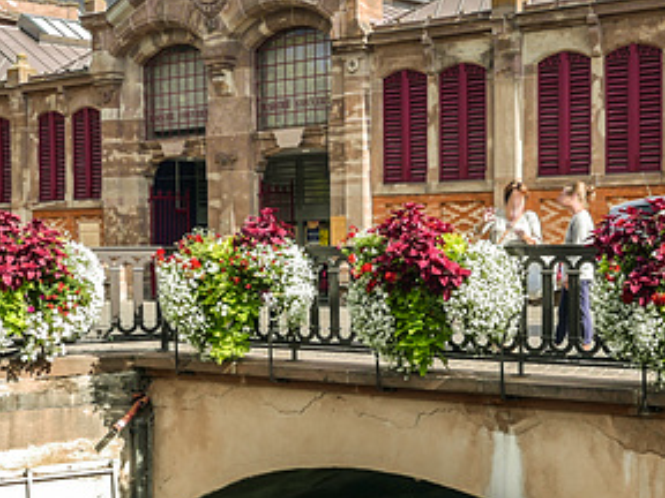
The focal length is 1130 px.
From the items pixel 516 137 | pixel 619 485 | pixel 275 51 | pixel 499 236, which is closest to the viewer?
pixel 619 485

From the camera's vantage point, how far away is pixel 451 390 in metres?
9.55

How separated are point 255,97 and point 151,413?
1169 cm

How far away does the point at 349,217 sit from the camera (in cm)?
2163

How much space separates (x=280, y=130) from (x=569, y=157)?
21.2 feet

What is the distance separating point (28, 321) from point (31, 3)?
136 feet

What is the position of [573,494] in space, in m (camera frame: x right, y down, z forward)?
(1.94, 1.99, 8.91)

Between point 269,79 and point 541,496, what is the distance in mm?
15464

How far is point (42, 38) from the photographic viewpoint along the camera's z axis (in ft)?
117

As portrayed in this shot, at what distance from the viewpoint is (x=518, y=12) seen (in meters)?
19.1

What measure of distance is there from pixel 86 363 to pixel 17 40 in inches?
958

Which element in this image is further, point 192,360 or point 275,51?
point 275,51

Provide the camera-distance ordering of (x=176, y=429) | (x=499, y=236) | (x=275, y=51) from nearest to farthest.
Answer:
(x=499, y=236) < (x=176, y=429) < (x=275, y=51)

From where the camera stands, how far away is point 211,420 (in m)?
12.1

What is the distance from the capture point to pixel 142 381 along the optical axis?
12.7 metres

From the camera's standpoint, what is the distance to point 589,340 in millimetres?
10627

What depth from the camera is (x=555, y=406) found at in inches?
353

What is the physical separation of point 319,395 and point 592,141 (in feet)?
30.8

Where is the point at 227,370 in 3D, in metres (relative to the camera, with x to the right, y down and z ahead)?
(-1.06, 1.24, 11.66)

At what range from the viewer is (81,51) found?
116 feet

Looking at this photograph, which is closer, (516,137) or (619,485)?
(619,485)

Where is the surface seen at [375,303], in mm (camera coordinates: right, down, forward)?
(371, 469, 9755)
